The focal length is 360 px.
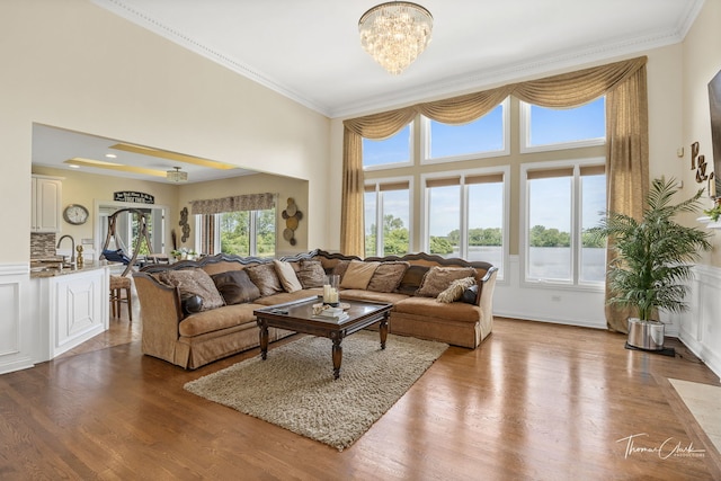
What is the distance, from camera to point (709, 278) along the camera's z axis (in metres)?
3.47

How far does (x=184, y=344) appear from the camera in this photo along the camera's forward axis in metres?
3.26

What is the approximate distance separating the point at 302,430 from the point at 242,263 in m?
2.96

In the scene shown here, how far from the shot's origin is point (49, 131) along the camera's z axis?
469cm

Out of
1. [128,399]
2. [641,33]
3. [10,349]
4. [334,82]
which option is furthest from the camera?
[334,82]

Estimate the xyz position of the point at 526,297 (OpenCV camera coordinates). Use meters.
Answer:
(2.45, 0.85, 5.26)

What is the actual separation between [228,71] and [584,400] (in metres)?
5.47

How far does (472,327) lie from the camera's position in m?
3.87

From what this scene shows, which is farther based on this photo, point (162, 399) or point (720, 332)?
point (720, 332)

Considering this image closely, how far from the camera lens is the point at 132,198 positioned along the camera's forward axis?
8.84 m

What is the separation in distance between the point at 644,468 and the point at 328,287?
2511 mm

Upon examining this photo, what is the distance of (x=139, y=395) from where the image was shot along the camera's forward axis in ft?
8.87

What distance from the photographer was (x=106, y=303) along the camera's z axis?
4.57m

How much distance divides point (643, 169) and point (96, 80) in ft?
20.5

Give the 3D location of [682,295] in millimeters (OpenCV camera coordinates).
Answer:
(3445, 591, 3822)

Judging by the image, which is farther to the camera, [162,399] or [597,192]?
[597,192]

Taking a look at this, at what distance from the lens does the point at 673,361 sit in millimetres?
3506

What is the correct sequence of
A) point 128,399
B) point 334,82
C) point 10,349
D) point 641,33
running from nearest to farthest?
point 128,399 < point 10,349 < point 641,33 < point 334,82

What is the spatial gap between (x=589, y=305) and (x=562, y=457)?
3494mm

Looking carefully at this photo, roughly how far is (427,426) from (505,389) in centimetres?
93

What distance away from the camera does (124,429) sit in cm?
223

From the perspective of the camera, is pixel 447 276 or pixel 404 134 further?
pixel 404 134

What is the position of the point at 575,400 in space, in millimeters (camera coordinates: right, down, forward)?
(1609, 1200, 2676)
